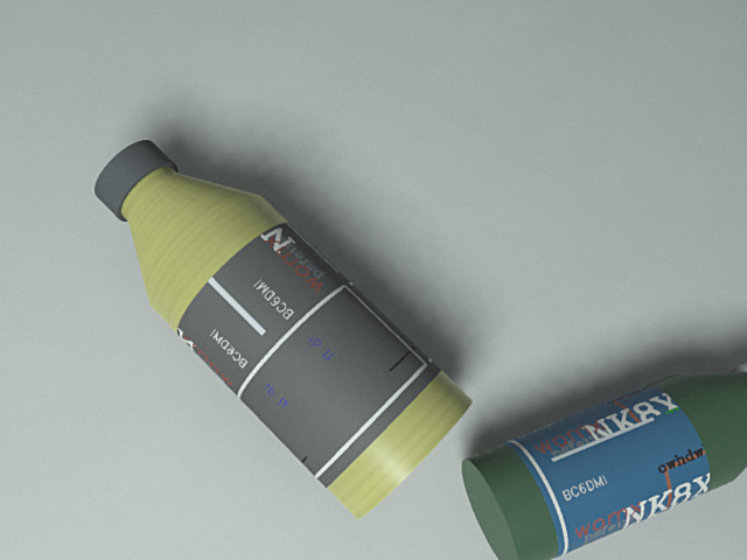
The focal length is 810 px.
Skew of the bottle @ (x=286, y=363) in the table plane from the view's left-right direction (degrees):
44
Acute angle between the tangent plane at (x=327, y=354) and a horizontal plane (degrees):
1
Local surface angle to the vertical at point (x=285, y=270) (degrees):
69
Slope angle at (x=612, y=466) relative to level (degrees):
4
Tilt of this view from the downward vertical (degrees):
17
